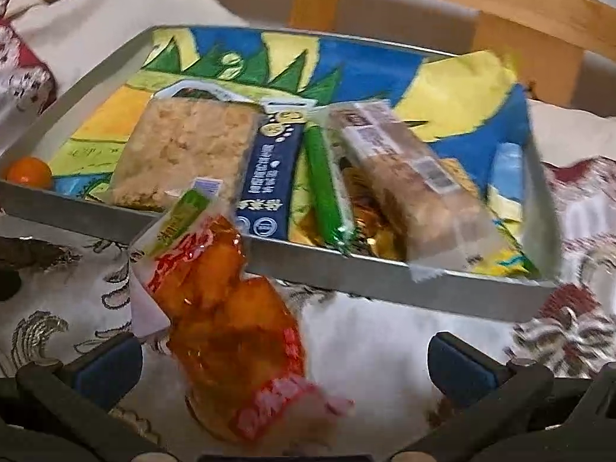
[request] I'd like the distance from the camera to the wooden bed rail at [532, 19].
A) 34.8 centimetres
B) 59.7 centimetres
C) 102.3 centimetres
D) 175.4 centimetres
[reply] A
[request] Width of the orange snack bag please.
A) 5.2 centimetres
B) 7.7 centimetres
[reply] A
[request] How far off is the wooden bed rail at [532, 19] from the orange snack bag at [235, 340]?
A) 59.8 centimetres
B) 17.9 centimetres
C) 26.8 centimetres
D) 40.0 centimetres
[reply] D
